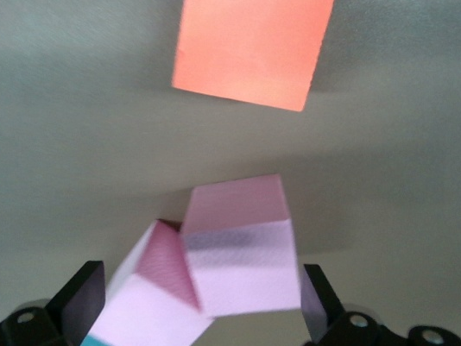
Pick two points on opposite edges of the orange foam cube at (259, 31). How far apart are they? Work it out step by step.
Physical span ≈ 6.2 cm
Endpoints: (182, 15), (321, 44)
Apparent span = √((321 − 182)² + (44 − 15)²) = 142 px
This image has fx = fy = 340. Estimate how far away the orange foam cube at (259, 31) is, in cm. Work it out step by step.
Distance = focal length × physical span / apparent span = 340 × 6.2 / 142 = 14.8 cm
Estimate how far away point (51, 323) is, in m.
0.100
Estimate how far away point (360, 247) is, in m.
0.245
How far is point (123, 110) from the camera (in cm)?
22.1
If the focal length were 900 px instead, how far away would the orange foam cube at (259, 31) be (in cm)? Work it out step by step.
Distance = focal length × physical span / apparent span = 900 × 6.2 / 142 = 39.3 cm
